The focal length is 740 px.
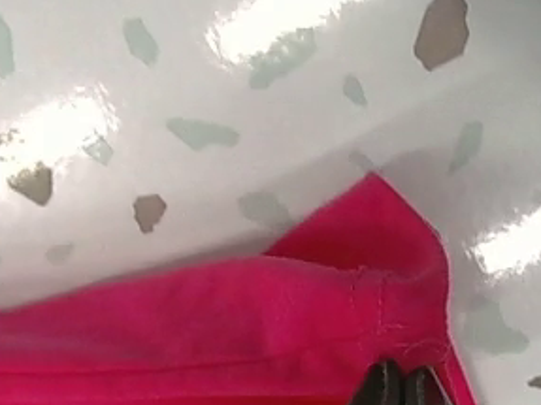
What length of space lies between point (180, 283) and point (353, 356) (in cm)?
5.4

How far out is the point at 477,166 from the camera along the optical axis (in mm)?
194

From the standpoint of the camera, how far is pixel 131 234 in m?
0.213

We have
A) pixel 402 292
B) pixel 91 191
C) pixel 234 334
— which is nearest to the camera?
pixel 402 292

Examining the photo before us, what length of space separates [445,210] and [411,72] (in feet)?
0.122

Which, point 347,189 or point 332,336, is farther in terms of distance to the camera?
point 347,189

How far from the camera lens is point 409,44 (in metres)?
0.191

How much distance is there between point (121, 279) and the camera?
21.7cm

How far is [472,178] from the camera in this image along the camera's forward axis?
0.195 m

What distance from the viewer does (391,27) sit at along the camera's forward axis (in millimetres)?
191

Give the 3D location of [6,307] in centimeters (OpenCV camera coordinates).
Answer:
(-7.4, 3.1, 22.4)

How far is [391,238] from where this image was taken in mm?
191

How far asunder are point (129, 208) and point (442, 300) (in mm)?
90

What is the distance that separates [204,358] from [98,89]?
0.074 meters

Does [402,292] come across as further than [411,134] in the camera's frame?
No

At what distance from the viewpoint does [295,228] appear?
20.5cm

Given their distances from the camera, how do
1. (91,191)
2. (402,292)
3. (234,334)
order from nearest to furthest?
(402,292)
(234,334)
(91,191)

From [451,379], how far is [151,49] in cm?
11.8

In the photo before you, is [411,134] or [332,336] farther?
[411,134]

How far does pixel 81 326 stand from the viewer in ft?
0.687

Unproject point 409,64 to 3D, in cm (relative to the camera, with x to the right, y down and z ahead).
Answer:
(3.6, -3.5, 19.2)

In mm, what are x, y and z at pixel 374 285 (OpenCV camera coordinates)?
(24, 19, 174)
